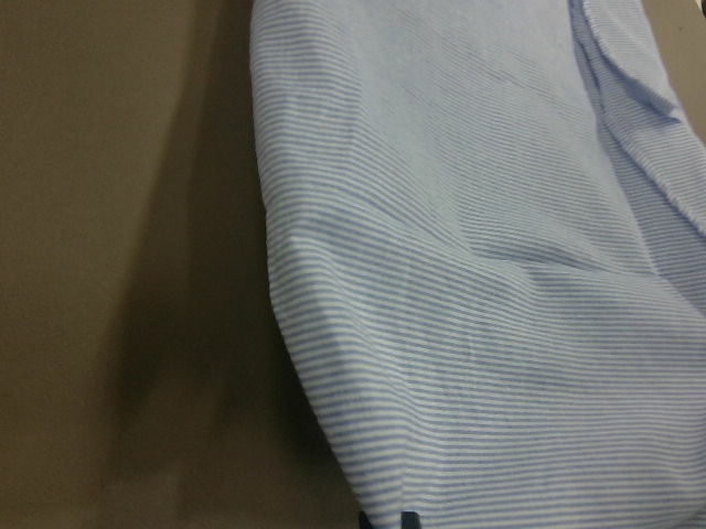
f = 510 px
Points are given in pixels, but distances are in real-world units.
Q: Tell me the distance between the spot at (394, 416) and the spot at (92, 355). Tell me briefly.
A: That's roughly 9.2 centimeters.
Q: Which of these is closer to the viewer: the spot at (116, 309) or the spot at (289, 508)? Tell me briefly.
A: The nearer one is the spot at (116, 309).
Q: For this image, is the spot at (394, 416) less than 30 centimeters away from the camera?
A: yes
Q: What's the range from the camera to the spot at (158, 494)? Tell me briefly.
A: Approximately 16.0 centimeters.
